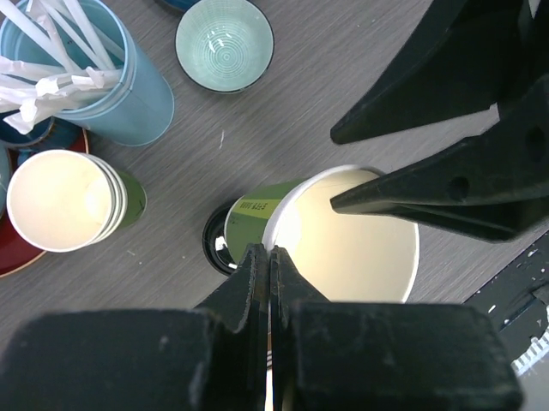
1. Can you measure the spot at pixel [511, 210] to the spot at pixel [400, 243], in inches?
They're about 2.5 inches apart.
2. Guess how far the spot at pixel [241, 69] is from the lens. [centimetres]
Close to 42.2 centimetres.
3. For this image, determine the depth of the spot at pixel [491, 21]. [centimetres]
That's 10.6 centimetres.
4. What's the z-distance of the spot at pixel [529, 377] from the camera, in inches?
I'd say 18.0 inches.
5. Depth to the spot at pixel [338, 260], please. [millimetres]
Its depth is about 208 millimetres.
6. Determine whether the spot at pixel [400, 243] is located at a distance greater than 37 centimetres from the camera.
No.
